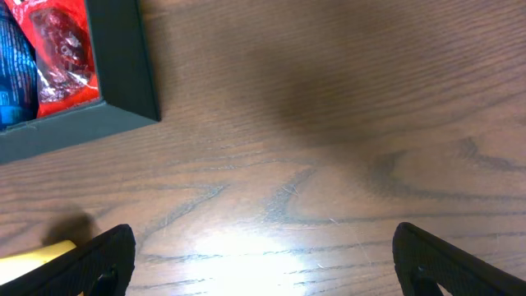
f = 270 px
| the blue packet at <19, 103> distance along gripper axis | 166 millimetres. |
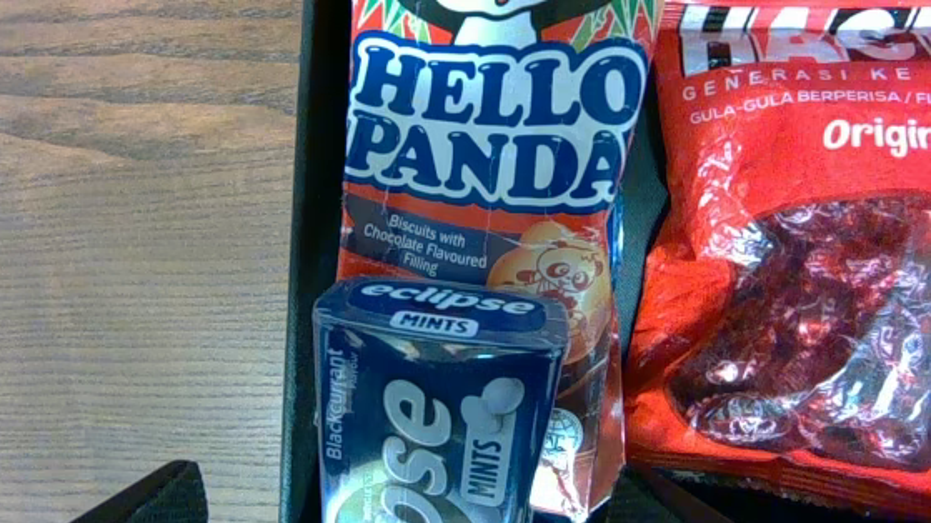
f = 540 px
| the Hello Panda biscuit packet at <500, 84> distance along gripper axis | 28 millimetres. |
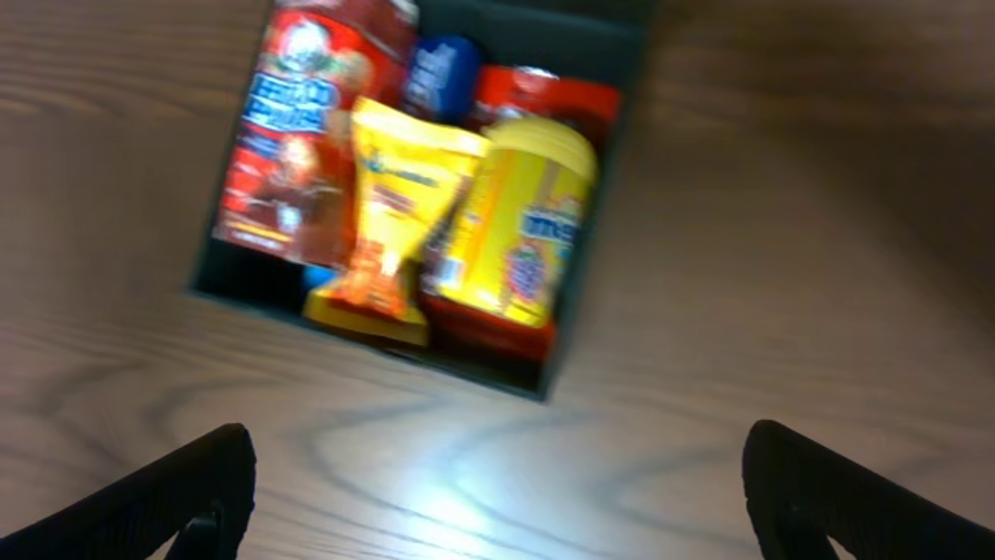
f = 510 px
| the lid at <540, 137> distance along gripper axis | 172 millimetres. |
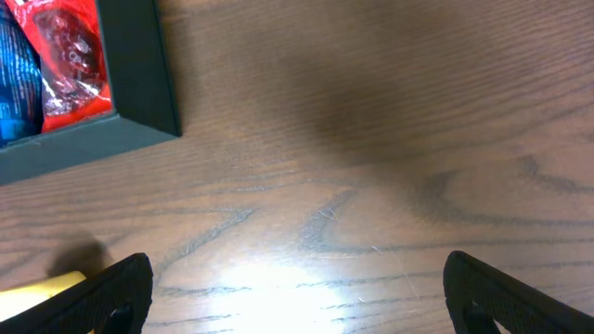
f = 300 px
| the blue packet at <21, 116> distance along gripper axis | 166 millimetres. |
